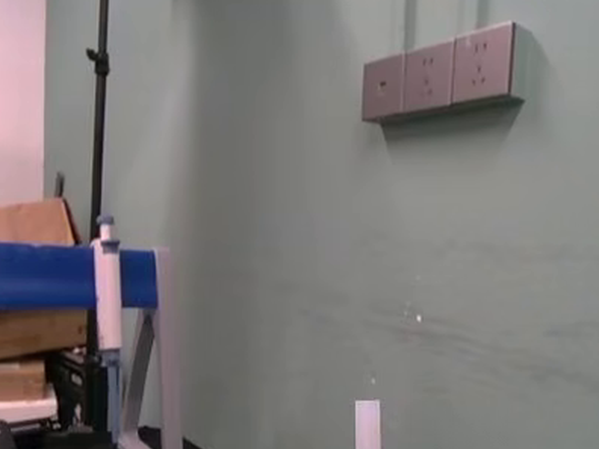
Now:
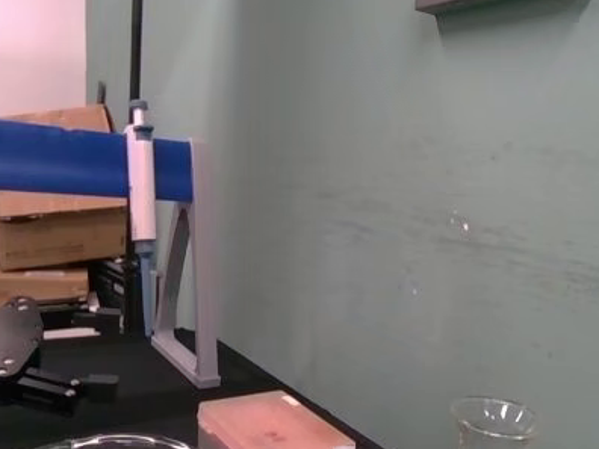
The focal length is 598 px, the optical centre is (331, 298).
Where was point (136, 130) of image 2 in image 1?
[103, 245]
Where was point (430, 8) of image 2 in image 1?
[376, 119]
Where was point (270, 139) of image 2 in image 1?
[228, 233]
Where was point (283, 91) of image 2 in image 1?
[240, 188]
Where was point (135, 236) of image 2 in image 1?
[102, 344]
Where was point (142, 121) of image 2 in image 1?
[109, 236]
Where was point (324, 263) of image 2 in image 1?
[284, 353]
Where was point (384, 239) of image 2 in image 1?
[342, 329]
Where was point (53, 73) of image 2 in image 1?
[10, 165]
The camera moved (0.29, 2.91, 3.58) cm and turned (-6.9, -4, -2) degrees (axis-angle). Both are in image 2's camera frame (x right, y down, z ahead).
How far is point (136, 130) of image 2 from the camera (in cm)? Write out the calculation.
Same point in image 1: (103, 245)
Lens distortion: small
With the camera's turn undone = (103, 245) rotated by (6.9, 4, 2) degrees = (149, 166)
Parallax in y = 166 − 130 = 36 px
Pixels from centre = 166 − 298 = -132 px
Depth = (focal length × move down − pixels from centre × move ahead) / parallax = (598 × 2.91 − (-132) × 3.58) / 36 = (1740.18 − (-472.56)) / 36 = 2212.74 / 36 = 61.5 cm
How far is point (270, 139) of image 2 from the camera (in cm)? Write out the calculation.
Same point in image 1: (228, 233)
Lens distortion: small
With the camera's turn undone = (228, 233) rotated by (6.9, 4, 2) degrees = (273, 157)
Parallax in y = 157 − 139 = 18 px
Pixels from centre = 157 − 298 = -141 px
Depth = (focal length × move down − pixels from centre × move ahead) / parallax = (598 × 2.91 − (-141) × 3.58) / 18 = (1740.18 − (-504.78)) / 18 = 2244.96 / 18 = 124.7 cm
